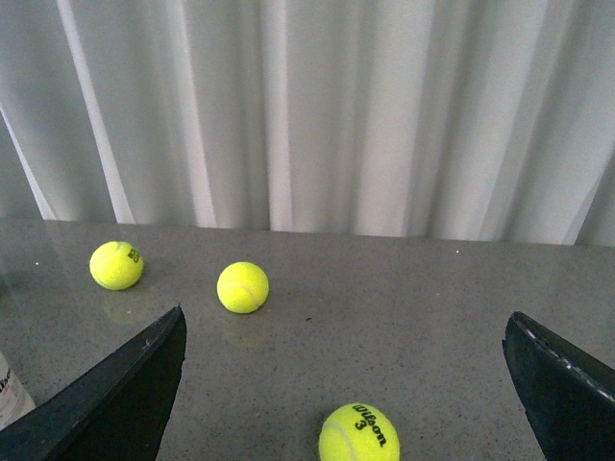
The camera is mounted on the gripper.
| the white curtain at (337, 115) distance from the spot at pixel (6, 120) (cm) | 54 |
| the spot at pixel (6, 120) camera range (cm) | 61 |
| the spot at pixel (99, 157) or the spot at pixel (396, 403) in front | spot at pixel (396, 403) |
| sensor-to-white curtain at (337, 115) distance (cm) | 62 |
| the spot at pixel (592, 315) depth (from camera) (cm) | 52 |
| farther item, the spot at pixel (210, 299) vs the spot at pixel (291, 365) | spot at pixel (210, 299) |
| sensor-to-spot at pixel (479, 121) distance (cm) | 61 |
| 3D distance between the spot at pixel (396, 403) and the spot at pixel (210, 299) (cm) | 28 |
